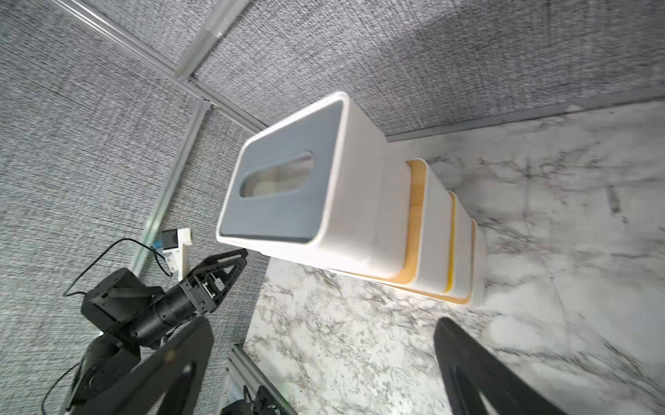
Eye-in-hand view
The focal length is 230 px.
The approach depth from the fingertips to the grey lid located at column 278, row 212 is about 10.8 cm.
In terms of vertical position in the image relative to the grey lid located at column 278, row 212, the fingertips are further down.
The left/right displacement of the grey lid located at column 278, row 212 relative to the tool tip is 4.0 cm to the left.
